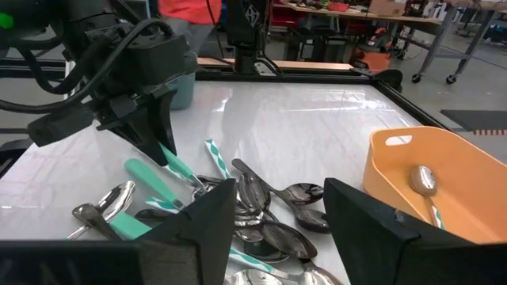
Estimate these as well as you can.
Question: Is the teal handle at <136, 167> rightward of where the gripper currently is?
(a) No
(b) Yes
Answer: (a) No

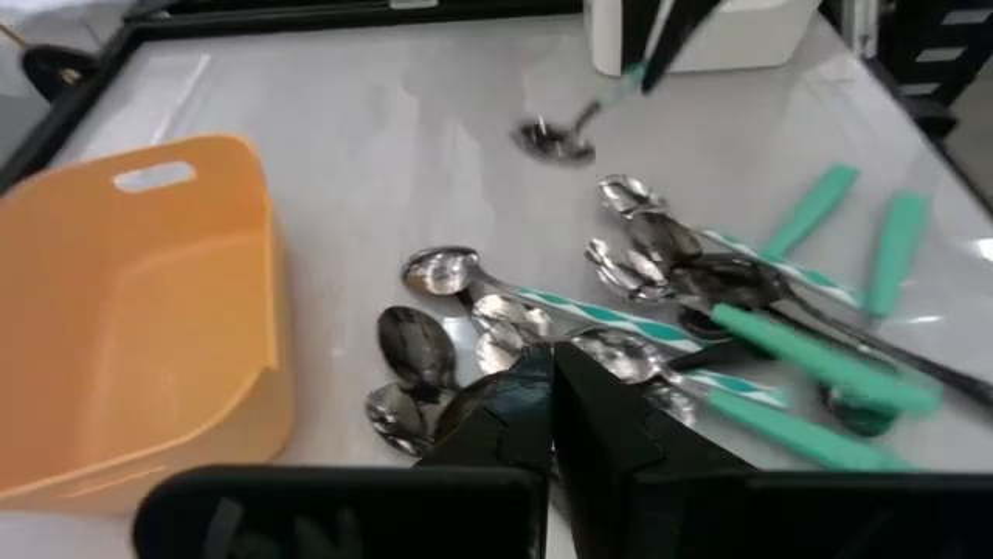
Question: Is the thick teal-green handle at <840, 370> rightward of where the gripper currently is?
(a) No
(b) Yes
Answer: (b) Yes

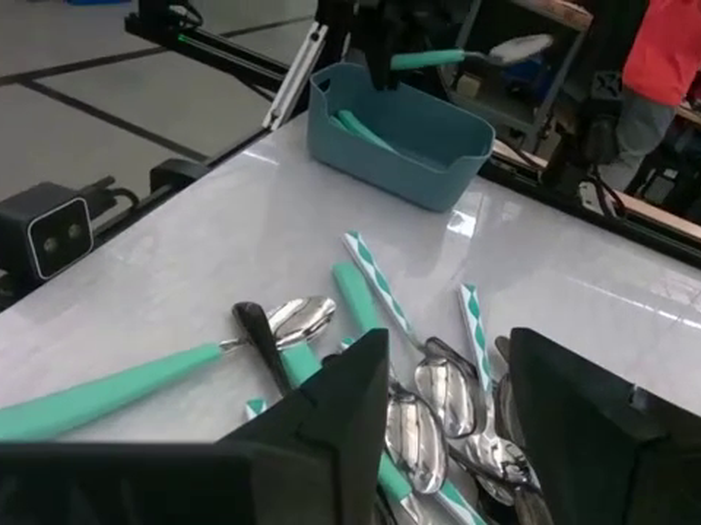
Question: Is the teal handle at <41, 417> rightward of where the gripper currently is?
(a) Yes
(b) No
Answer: (b) No

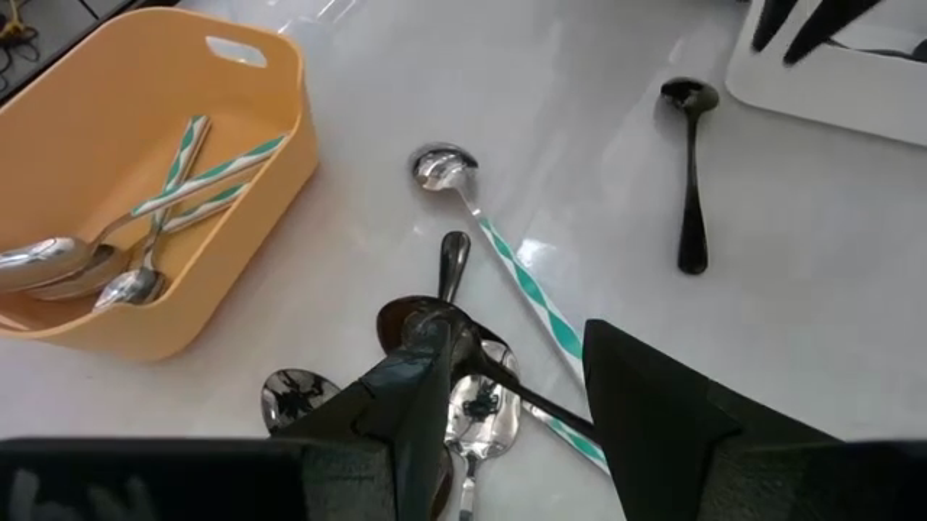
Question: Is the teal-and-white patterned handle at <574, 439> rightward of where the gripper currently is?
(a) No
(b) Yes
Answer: (b) Yes

